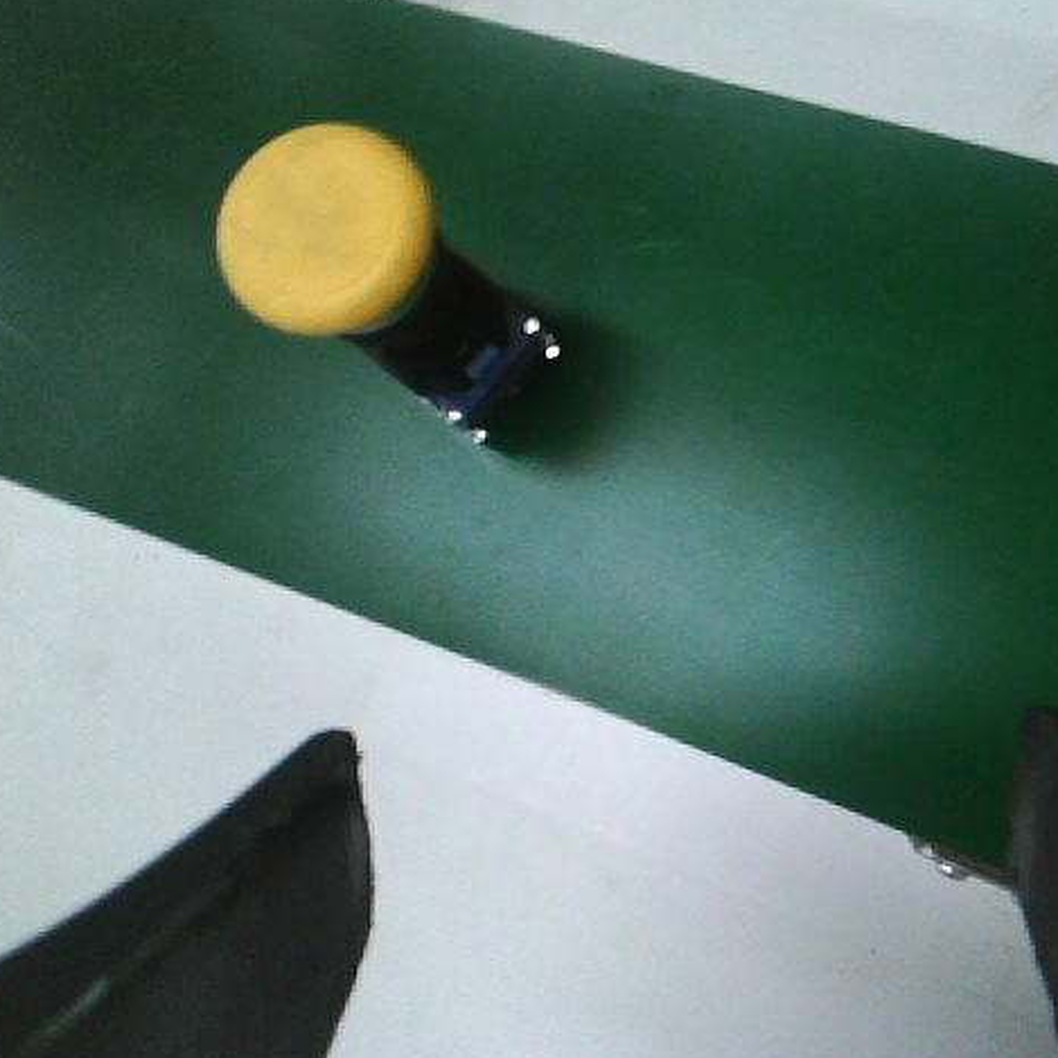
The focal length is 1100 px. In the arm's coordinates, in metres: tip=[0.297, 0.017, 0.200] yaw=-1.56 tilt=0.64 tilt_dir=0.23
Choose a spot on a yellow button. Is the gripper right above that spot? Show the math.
Yellow button: pixel (323, 222)
Where the gripper would land: (791, 799)
Gap right in the image ≈ -0.057 m
Gap up in the image ≈ 0.086 m
Image right, in the arm's axes = (cos(yaw), sin(yaw)) = (cos(-1.56), sin(-1.56)) = (0.011, -1.000)
Image up, in the arm's axes = (-sin(yaw), cos(yaw)) = (1.000, 0.011)
Move = gap right × image right + gap up × image up = -0.057 × (0.011, -1.000) + 0.086 × (1.000, 0.011) = (0.085, 0.058) m
New position = tip + move = (0.297, 0.017) + (0.085, 0.058) = (0.382, 0.075) m
Length of the move = √(0.085² + 0.058²) = 0.103 m
Lined up (within 0.02 m)? 0.103 ≥ 0.02, so no
